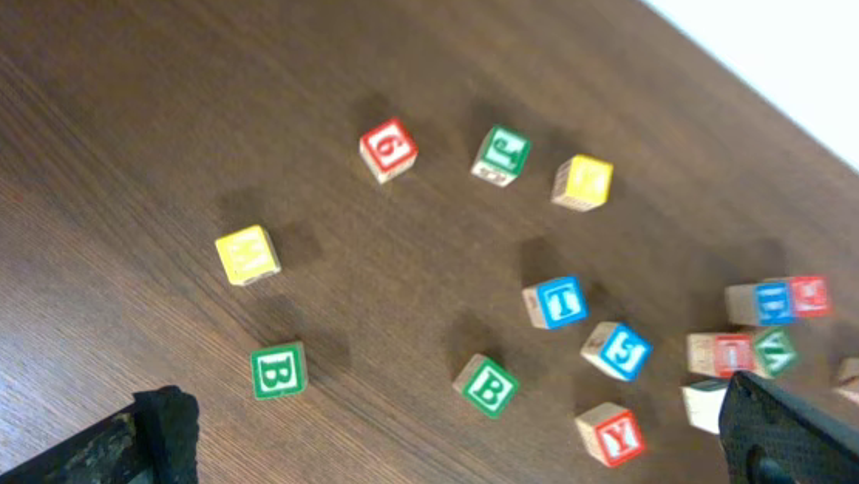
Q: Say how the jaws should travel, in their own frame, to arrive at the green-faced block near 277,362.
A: In the gripper frame, the offset from the fingertips to the green-faced block near 277,362 is 10.6 cm left, 14.2 cm down and 18.0 cm forward.
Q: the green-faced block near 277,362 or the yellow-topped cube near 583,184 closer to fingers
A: The green-faced block, it's closer.
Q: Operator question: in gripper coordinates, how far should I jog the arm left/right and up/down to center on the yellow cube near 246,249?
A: To center the yellow cube near 246,249 on the tool axis, the gripper moves 12.8 cm left and 8.0 cm down.
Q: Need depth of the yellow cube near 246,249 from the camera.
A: Estimated at 32.6 cm.
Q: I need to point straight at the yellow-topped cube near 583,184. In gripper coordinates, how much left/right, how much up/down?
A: The gripper should go 10.2 cm right and 5.7 cm down.
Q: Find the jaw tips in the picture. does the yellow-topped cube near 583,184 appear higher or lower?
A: The yellow-topped cube near 583,184 is higher in the picture.
